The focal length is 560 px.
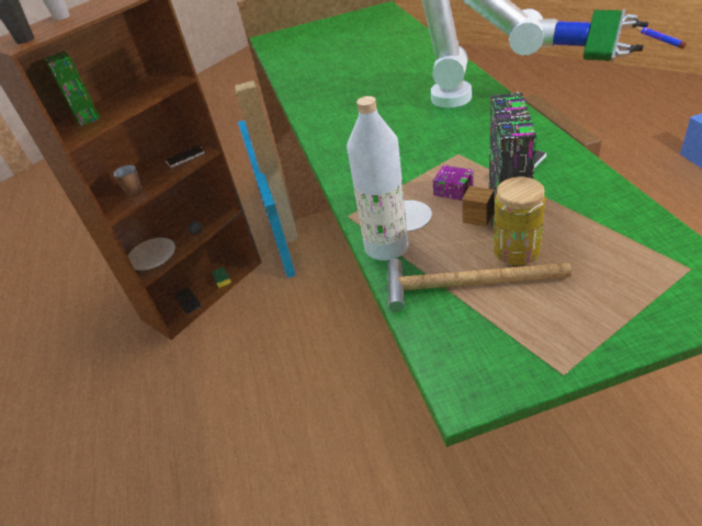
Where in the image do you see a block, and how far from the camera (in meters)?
(477, 206), 1.080 meters

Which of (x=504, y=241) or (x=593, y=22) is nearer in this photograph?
(x=504, y=241)

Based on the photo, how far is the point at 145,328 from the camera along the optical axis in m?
2.313

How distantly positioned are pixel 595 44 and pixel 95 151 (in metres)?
1.611

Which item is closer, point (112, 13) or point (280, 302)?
point (112, 13)

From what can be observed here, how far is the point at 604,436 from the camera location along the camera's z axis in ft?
5.484

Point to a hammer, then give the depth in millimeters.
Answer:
[465,278], 976 millimeters

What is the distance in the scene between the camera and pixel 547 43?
4.522 feet

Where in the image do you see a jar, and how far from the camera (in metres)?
[519, 220], 0.937 metres

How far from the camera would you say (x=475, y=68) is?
1.643 meters

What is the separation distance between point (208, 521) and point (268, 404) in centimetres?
41.4

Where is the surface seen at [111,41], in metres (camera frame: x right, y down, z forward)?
(-0.806, -0.747, 1.867)

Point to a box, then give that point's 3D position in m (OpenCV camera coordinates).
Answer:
(452, 182), at (0.212, -0.169, 1.161)

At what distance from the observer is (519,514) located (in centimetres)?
154.3

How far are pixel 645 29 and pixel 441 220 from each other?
2.307 feet

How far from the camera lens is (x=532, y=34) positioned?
1.368 metres

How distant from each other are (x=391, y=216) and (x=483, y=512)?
3.302ft

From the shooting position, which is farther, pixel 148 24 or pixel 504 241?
pixel 148 24

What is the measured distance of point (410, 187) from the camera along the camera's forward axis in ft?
4.070

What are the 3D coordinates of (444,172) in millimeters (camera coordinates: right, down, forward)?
(201, -194, 1192)

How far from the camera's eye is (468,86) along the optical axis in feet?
4.888
